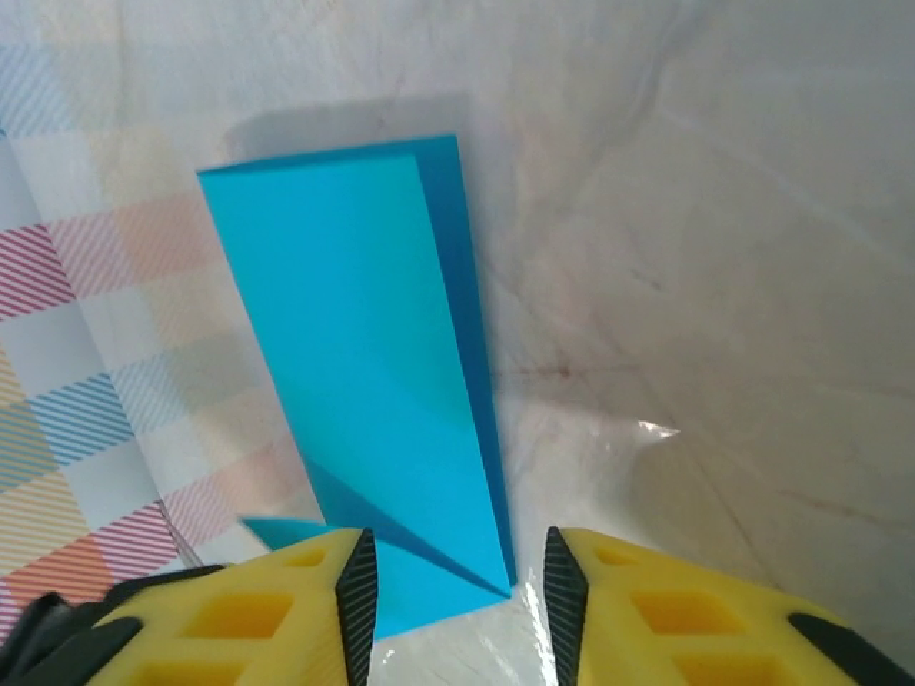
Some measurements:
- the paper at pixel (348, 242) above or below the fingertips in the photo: above
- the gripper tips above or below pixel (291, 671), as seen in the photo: above
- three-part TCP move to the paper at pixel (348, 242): 2.2 cm left, 4.1 cm up, 4.1 cm forward
